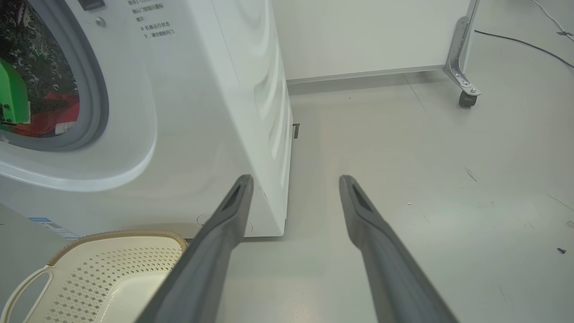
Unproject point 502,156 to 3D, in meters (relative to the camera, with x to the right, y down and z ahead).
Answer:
(0.563, -0.011, 0.551)

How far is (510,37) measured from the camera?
1.044 m

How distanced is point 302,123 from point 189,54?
1.958ft

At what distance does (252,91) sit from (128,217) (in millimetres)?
350

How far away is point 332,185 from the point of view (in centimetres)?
56.5

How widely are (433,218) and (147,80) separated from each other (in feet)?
1.845

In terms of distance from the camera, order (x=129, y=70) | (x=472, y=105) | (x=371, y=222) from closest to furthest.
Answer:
(x=371, y=222)
(x=129, y=70)
(x=472, y=105)

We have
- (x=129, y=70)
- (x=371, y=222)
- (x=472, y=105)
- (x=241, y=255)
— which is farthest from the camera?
(x=472, y=105)

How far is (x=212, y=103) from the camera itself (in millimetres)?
230

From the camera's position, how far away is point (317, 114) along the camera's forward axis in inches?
31.46

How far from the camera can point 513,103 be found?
0.686 m

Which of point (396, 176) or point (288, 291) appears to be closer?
point (288, 291)

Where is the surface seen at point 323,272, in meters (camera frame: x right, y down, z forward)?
(0.071, 0.216, 0.421)

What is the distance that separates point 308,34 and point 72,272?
86.1 cm

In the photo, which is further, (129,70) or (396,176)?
(396,176)

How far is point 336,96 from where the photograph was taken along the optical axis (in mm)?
865

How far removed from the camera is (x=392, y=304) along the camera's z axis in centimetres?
5.5

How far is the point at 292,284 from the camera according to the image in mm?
415

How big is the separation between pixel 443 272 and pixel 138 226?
0.599 metres

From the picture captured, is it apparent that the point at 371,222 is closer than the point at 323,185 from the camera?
Yes

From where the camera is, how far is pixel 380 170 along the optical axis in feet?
1.907

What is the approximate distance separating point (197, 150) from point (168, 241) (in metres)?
0.200

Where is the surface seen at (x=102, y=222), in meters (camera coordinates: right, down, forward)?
(-0.379, 0.127, 0.438)
